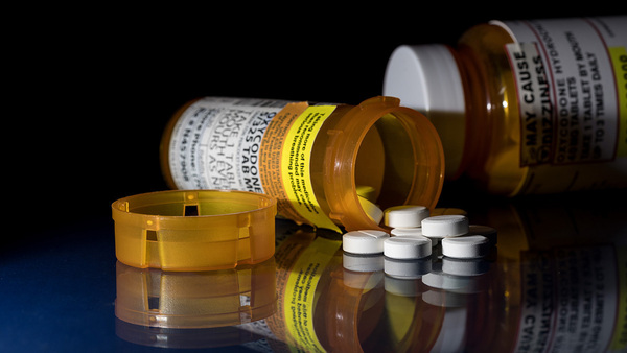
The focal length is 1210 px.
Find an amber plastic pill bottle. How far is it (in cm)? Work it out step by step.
Pixel: (307, 156)
Opposite edges: (163, 143), (443, 168)
Span in the image = sqrt((443 - 163)^2 + (168 - 143)^2) = 281 px
Real span ≈ 6.9 cm
Depth = focal length * real span / span in the image = 1210 * 6.9 / 281 = 29.7 cm
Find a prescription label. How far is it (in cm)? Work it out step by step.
Pixel: (570, 89)
Opposite edges: (564, 19), (575, 163)
Span in the image = sqrt((575 - 564)^2 + (163 - 19)^2) = 144 px
Real span ≈ 3.7 cm
Depth = focal length * real span / span in the image = 1210 * 3.7 / 144 = 31.1 cm
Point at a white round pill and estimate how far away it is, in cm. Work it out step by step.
Pixel: (364, 241)
Opposite edges: (342, 243), (389, 237)
Span in the image = sqrt((389 - 342)^2 + (243 - 237)^2) = 47 px
Real span ≈ 1.0 cm
Depth = focal length * real span / span in the image = 1210 * 1.0 / 47 = 25.7 cm
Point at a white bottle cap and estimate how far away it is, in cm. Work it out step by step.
Pixel: (431, 93)
Opposite edges: (407, 45), (458, 168)
Span in the image = sqrt((458 - 407)^2 + (168 - 45)^2) = 133 px
Real span ≈ 3.4 cm
Depth = focal length * real span / span in the image = 1210 * 3.4 / 133 = 30.9 cm
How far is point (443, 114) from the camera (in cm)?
30.8
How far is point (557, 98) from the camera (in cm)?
30.8
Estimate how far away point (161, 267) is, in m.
0.259
